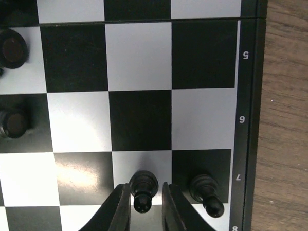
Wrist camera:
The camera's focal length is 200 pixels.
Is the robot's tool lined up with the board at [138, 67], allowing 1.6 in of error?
no
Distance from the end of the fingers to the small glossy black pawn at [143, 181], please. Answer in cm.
0.8
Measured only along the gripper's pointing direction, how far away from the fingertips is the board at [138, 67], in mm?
29
